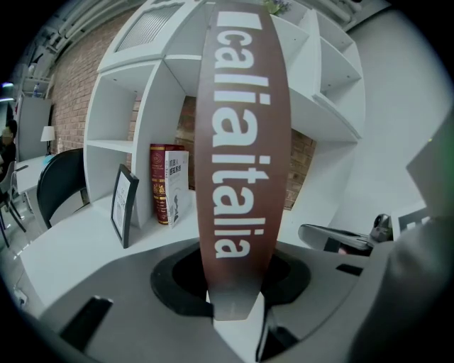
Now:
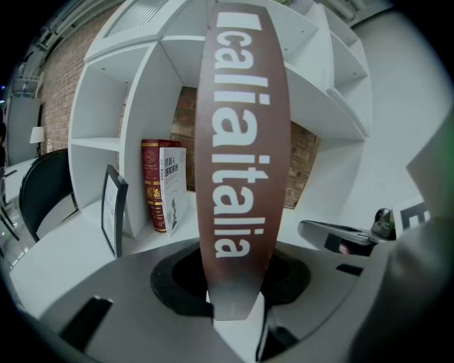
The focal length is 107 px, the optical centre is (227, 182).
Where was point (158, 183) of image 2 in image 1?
[163, 180]
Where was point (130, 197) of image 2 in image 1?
[139, 192]
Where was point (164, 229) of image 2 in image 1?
[166, 221]
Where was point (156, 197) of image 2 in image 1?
[161, 192]
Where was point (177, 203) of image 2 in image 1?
[179, 199]
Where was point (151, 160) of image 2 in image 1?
[158, 161]
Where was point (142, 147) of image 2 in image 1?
[150, 150]
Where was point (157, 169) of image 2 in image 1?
[162, 169]
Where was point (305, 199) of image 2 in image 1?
[301, 200]
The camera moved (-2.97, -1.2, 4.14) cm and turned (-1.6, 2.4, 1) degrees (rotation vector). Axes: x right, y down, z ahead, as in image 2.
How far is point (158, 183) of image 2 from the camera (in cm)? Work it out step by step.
Match in image 1: (163, 180)
Lens distortion: too large to triangulate
Estimated depth ≈ 24.6 cm
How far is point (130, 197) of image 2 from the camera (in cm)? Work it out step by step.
Match in image 1: (139, 192)
Lens distortion: too large to triangulate
Estimated depth ≈ 21.1 cm
